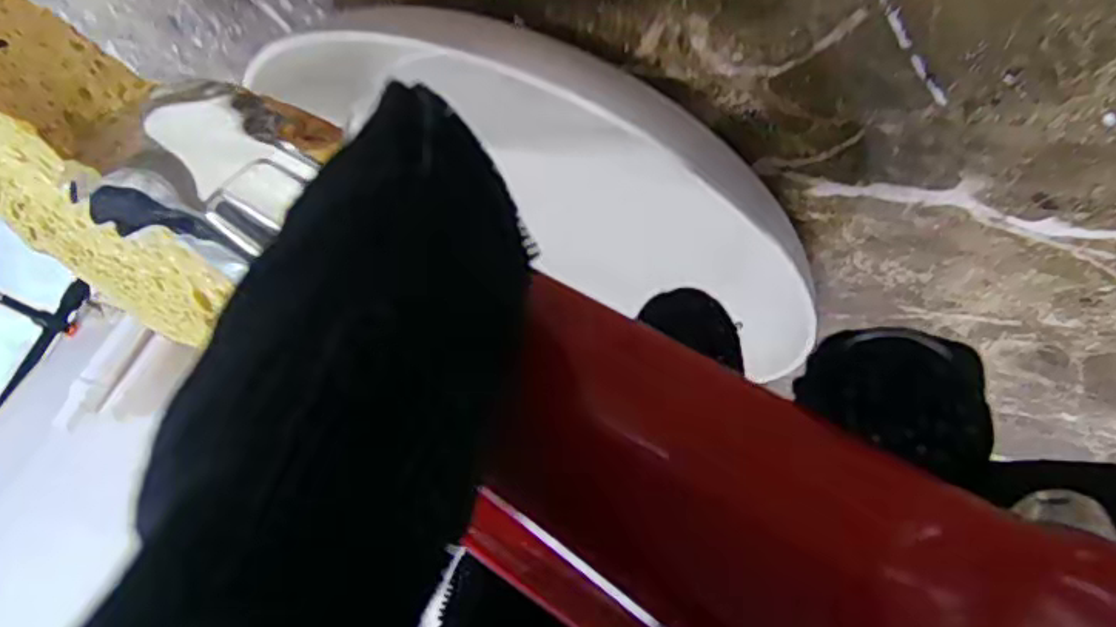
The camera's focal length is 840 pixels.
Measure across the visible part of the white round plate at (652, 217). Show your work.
True size ≈ 19.9 cm
Opposite edges: (336, 17), (815, 315)
Size in pixels = sqrt((815 - 336)^2 + (315 - 17)^2) = 564 px
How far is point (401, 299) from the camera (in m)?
0.071
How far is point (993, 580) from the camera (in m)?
0.074
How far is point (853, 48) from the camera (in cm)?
24.2
